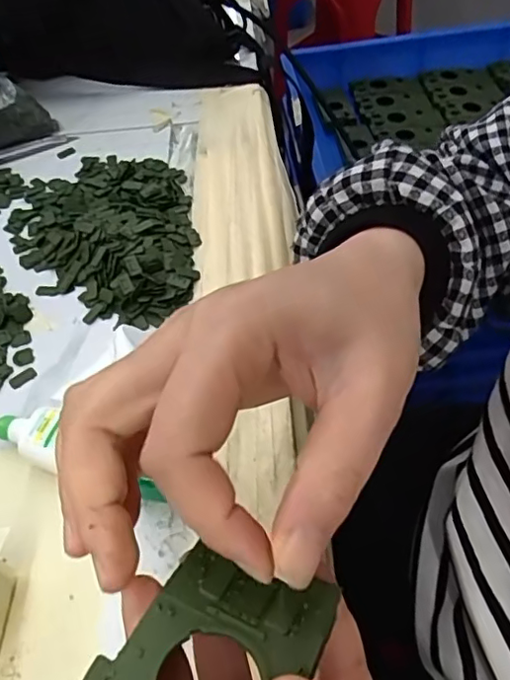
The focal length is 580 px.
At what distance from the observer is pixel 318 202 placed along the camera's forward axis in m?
0.262

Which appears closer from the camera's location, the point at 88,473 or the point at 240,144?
the point at 88,473

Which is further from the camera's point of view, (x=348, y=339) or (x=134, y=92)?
(x=134, y=92)

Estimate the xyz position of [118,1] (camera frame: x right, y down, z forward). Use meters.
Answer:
(-0.120, -0.297, 0.508)

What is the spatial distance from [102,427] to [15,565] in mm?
124

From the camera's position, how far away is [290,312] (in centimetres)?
16.3

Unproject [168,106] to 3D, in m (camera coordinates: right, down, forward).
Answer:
(-0.073, -0.198, 0.488)

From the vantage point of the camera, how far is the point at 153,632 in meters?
0.150

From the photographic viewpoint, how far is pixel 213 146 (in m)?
0.434

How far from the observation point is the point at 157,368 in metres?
0.171

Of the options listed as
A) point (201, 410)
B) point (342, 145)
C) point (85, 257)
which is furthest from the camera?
point (342, 145)

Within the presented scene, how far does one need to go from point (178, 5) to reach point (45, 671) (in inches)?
19.90

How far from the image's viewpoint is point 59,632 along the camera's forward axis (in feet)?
0.743

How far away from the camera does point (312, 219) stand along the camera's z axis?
263 millimetres

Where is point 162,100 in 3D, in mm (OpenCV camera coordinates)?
(-79, -205, 494)

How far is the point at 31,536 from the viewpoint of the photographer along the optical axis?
25.2 centimetres

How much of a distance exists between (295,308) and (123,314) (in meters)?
0.188

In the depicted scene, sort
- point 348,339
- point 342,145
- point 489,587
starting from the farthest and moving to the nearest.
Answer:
point 342,145 → point 489,587 → point 348,339

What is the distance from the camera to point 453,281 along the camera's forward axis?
0.237 m

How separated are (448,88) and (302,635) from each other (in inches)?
34.60

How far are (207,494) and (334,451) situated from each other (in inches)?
1.46

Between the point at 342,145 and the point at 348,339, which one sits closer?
the point at 348,339

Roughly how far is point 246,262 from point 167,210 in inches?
2.89
